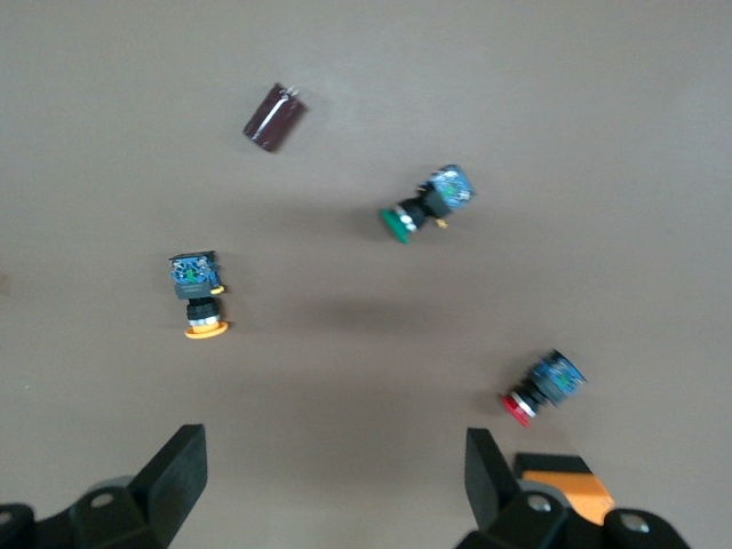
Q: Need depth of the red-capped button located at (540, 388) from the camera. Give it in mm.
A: 435 millimetres
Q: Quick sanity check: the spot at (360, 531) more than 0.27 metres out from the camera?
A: yes
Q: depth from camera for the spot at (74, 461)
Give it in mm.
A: 481 millimetres
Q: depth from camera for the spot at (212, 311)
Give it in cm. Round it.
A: 41 centimetres
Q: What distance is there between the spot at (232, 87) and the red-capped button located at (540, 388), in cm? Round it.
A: 40 centimetres
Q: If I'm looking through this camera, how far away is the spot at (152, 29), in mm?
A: 370 millimetres
